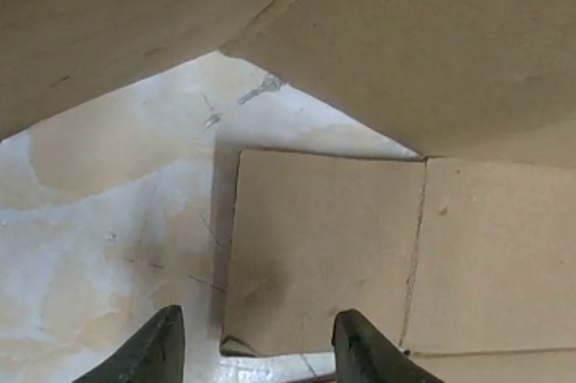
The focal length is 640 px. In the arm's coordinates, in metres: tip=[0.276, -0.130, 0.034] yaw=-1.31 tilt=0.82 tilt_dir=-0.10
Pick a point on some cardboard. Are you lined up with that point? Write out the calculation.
Cardboard: at (479, 4)
Going straight down, the gripper lands at: (240, 308)
Error right in the image: about 0.022 m
Error up in the image: about 0.063 m
Image right, in the arm's axes = (cos(yaw), sin(yaw)) = (cos(-1.31), sin(-1.31)) = (0.258, -0.966)
Image up, in the arm's axes = (-sin(yaw), cos(yaw)) = (0.966, 0.258)
Move = error right * image right + error up * image up = 0.022 * (0.258, -0.966) + 0.063 * (0.966, 0.258) = (0.067, -0.005) m
New position = tip + move = (0.276, -0.130) + (0.067, -0.005) = (0.343, -0.135) m
Distance to move = sqrt(0.067^2 + (-0.005)^2) = 0.067 m
Lined up (within 0.02 m)? 0.067 >= 0.02, so no
